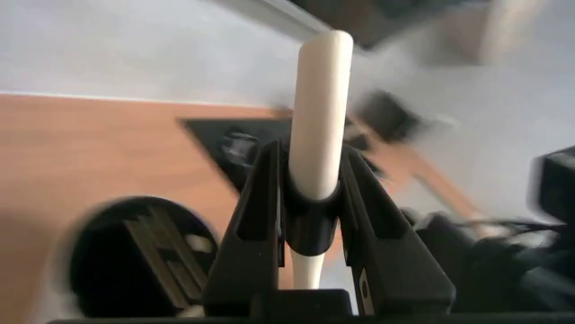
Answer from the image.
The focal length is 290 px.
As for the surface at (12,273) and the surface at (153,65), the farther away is the surface at (153,65).
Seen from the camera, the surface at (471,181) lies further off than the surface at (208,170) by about 0.556 metres.
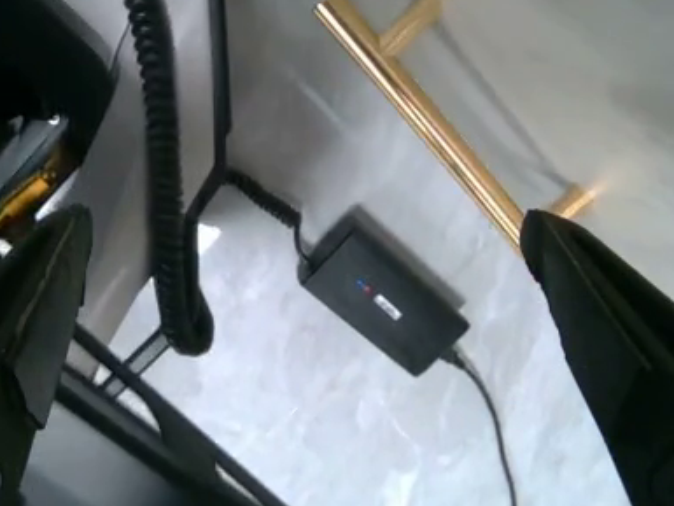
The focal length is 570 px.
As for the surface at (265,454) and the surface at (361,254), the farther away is the surface at (265,454).
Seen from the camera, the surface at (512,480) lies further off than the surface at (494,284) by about 0.139 metres.
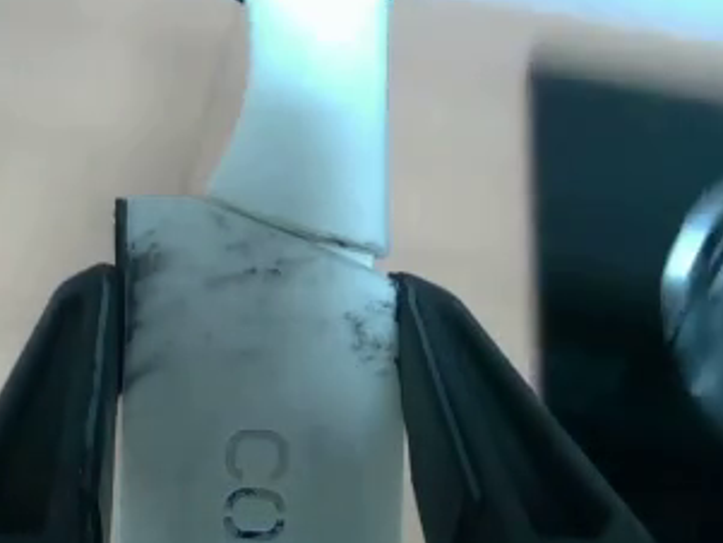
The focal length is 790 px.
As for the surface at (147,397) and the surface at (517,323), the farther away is the surface at (517,323).
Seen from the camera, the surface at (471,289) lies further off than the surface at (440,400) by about 0.349 metres.
